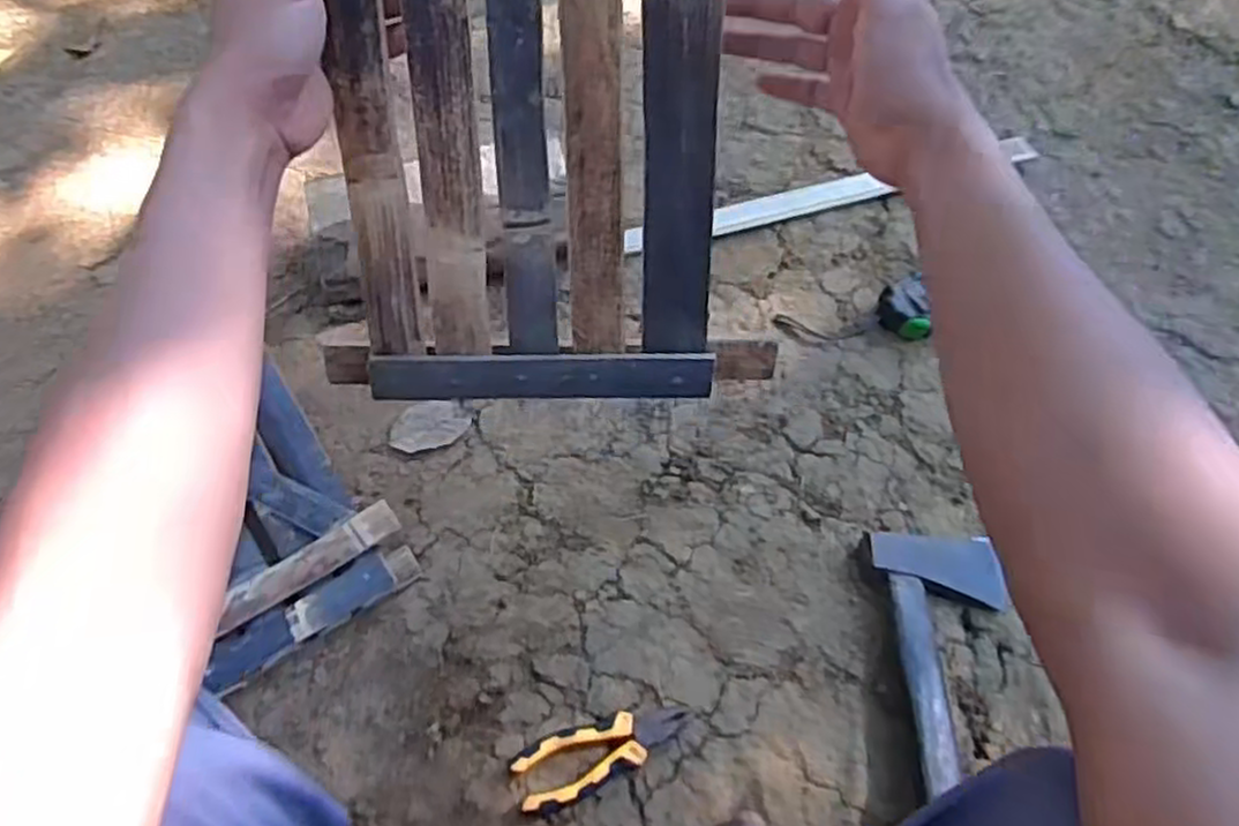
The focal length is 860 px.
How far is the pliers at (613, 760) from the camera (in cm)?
69.2
